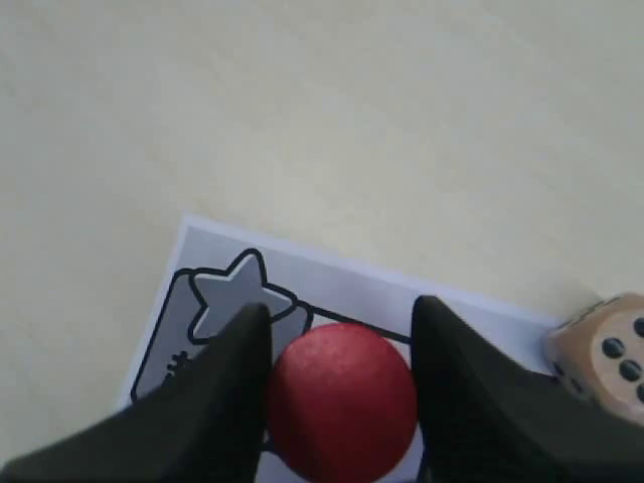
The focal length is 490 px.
Is the star square at (225, 302) further back in the scene than the die at (604, 346)? Write 1 for yes and 0 for no.
=> 1
Need depth of the spot at (491, 322) from the camera. Report lengths in mm. Leave out the unit.
=> 164
Find the distance between the spot at (250, 391) and the camera. Report lengths in mm. Leave out the unit.
=> 95
Is the spot at (127, 103) nearer to the camera than the spot at (298, 274), or the other way round?
=> spot at (298, 274)
I'd like to know the distance between the spot at (551, 231) and the spot at (491, 322). Report lengths in mm. Leave out the unit.
=> 37
the depth at the spot at (551, 231) in mm? Leave out the unit.
=> 169
